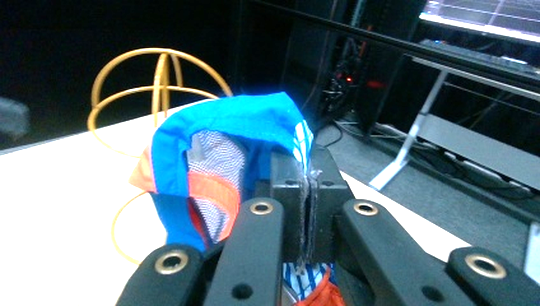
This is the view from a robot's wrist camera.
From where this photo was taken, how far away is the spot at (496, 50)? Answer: 1.34 meters
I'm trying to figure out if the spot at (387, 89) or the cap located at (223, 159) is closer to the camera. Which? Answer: The cap located at (223, 159)
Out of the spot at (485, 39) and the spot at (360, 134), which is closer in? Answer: The spot at (485, 39)
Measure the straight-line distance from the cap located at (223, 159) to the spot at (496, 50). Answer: 1.74 meters
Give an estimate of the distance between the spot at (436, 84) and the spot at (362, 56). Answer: 0.66 meters
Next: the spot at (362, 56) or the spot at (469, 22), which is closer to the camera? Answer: The spot at (469, 22)
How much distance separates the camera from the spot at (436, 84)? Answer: 1.45 meters
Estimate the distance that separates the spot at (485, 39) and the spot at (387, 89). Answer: 0.48 meters
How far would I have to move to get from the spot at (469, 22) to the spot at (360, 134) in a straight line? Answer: 0.92 meters
